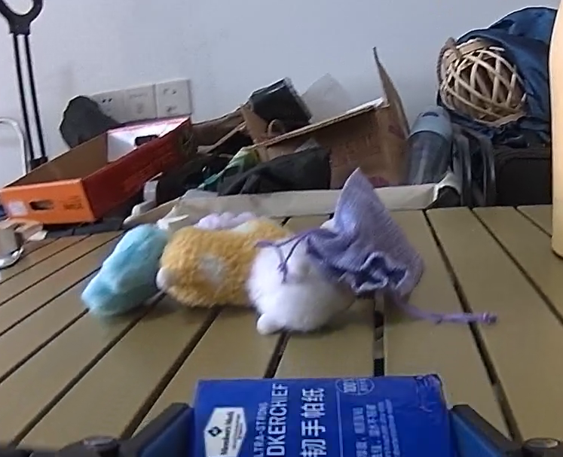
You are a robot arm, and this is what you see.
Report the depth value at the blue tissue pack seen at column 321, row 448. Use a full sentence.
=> The blue tissue pack seen at column 321, row 448 sits 114 mm from the camera.
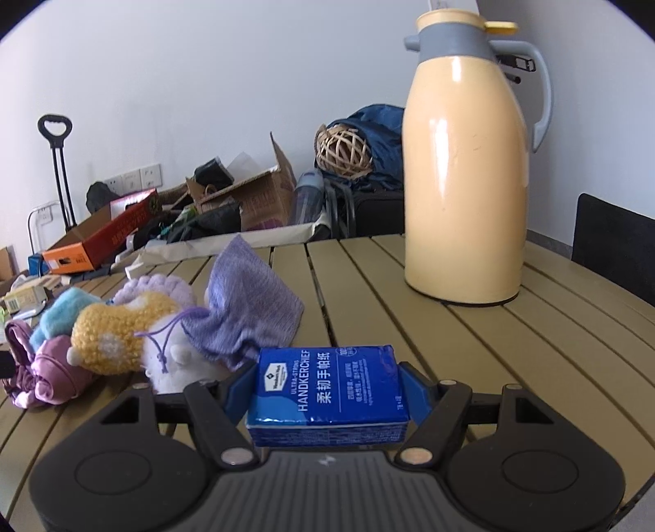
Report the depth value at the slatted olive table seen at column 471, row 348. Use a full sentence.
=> The slatted olive table seen at column 471, row 348 sits 222 mm from the camera.
